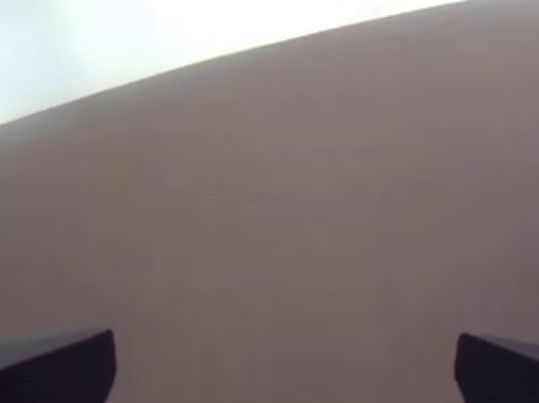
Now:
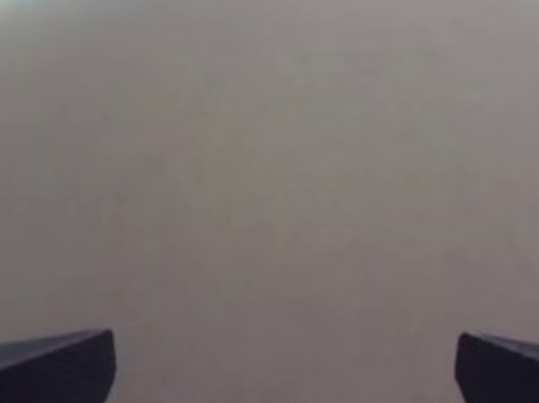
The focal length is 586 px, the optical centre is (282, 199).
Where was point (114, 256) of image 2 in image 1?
hidden
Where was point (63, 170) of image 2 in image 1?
[21, 326]
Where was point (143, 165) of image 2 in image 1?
[96, 317]
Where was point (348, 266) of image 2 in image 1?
[297, 393]
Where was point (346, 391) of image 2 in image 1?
out of view
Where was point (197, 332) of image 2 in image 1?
out of view
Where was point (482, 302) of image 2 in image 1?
out of view
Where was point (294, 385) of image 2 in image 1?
out of view
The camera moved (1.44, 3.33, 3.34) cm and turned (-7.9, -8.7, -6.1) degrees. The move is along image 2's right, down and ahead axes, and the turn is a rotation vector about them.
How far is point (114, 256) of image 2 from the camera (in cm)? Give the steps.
Match in image 1: hidden, so can't triangulate
Depth ≈ 30.2 cm
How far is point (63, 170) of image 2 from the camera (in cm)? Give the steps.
Match in image 1: (21, 326)
Lens distortion: too large to triangulate
Depth ≈ 33.0 cm
